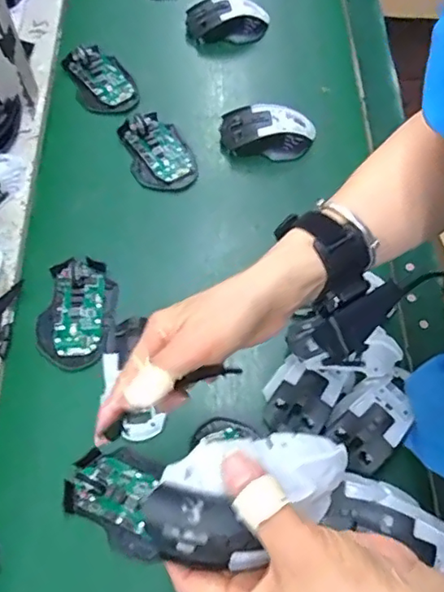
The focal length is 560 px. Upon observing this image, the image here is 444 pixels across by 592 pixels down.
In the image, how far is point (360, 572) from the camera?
10.02 inches

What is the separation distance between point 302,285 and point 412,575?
0.18 metres

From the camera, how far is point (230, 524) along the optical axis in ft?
0.93

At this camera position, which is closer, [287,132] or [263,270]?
[263,270]

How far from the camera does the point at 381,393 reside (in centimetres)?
51.5

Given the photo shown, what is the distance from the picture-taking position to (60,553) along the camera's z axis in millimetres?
499

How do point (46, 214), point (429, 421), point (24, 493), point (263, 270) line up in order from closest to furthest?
point (263, 270) < point (429, 421) < point (24, 493) < point (46, 214)

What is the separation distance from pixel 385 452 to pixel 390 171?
256 mm

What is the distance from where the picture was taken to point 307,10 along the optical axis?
99.0 centimetres

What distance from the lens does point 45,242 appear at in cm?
63.1

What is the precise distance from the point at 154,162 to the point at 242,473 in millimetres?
470

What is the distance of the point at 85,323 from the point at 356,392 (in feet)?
0.90

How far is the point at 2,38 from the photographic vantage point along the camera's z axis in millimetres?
607

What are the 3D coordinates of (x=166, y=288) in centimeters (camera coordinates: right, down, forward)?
(-5.7, -0.9, 59.6)

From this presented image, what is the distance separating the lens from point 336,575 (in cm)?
25.1

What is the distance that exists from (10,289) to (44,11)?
0.43 metres

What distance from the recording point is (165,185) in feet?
2.15

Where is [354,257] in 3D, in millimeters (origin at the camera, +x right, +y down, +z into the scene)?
(92, -27, 378)

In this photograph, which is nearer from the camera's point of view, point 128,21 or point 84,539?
point 84,539

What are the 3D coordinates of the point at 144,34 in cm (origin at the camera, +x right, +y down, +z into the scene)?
(-10.6, -36.0, 76.9)

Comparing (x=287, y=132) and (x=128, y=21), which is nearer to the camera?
(x=287, y=132)

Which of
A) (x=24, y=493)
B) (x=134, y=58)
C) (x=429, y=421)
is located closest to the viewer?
(x=429, y=421)

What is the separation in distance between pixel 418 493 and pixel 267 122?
0.43 meters
